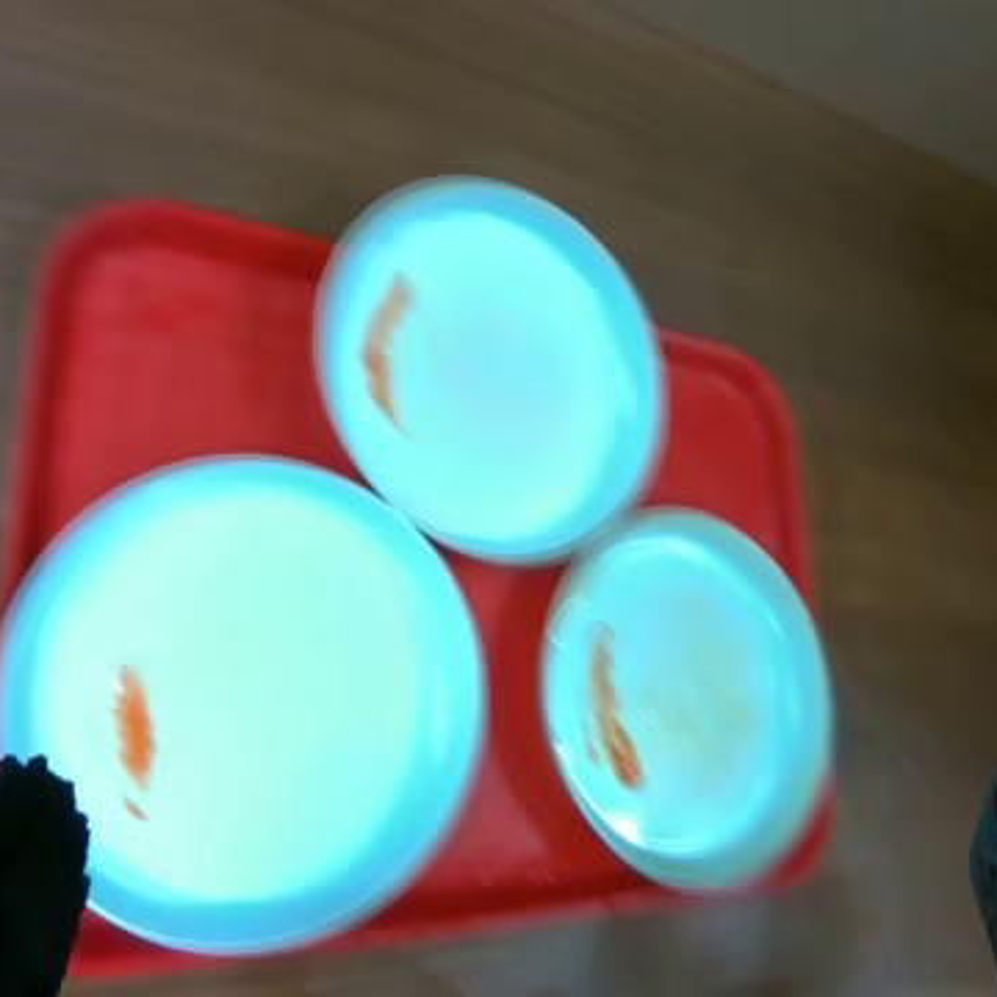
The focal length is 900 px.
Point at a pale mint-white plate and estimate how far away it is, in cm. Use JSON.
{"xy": [239, 599], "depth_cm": 36.3}
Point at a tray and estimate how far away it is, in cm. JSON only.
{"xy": [173, 375], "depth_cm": 37.5}
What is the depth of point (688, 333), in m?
0.540
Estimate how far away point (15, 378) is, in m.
0.347
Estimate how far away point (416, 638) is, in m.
0.398
